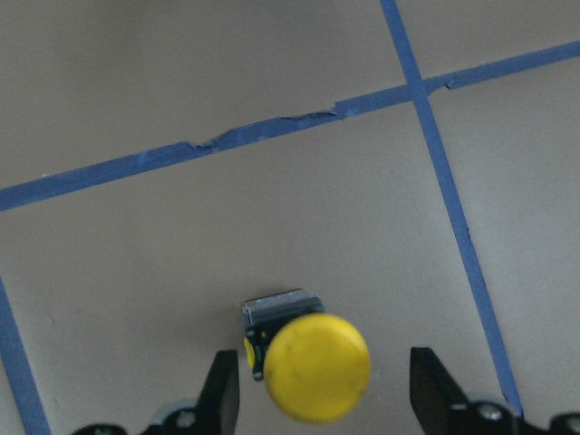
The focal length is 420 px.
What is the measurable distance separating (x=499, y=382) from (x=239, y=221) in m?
0.179

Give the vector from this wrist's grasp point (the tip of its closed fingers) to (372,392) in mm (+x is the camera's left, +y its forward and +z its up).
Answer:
(-32, 70, -38)

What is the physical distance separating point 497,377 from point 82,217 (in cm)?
24.4

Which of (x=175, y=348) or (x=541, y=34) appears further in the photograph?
(x=541, y=34)

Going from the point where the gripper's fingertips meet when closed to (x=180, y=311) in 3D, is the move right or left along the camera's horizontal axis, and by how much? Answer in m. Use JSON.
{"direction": "left", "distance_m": 0.067}

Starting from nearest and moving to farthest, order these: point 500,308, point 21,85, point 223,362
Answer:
point 223,362, point 21,85, point 500,308

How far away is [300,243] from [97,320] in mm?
106

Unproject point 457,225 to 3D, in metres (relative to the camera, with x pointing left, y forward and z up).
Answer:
(-0.096, 0.244, -0.004)

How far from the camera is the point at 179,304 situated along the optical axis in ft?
0.690

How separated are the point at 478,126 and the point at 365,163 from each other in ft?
0.246

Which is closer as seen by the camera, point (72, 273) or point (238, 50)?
point (72, 273)

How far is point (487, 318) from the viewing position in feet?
0.806

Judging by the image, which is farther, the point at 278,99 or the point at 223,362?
the point at 278,99

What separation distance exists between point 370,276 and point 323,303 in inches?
1.17

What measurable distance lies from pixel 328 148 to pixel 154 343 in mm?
134

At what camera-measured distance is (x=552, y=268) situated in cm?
25.7

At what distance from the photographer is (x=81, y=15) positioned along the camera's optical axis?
0.205 meters

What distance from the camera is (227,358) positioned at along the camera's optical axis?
0.146 meters

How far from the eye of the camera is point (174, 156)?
0.212 m

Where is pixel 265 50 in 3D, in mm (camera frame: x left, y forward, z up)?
(14, 224, 89)

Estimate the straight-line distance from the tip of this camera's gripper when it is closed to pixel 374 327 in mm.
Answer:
79

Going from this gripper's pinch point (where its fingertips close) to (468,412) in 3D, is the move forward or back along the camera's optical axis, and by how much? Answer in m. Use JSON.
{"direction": "back", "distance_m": 0.052}

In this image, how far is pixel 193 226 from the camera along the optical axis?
213mm

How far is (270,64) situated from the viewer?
0.225 metres

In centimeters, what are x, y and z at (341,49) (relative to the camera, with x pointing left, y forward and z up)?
(-2.7, 23.3, 9.3)

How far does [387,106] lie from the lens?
23.8cm

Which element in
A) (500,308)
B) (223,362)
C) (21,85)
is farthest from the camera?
(500,308)
